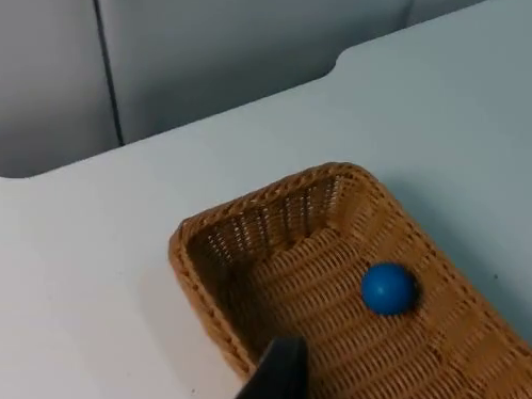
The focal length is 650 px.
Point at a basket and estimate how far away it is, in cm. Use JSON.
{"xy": [252, 206], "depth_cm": 54.7}
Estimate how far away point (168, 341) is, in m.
0.534
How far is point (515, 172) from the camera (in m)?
0.715
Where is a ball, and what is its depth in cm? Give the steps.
Position in the image: (388, 288)
Edges: (360, 289), (419, 289)
Size in the image = 419 - 360 = 59 px
Physical size ≈ 5.1 cm
Distance = focal length * physical size / size in the image = 650 * 5.1 / 59 = 56.2 cm
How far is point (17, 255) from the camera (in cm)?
56.9
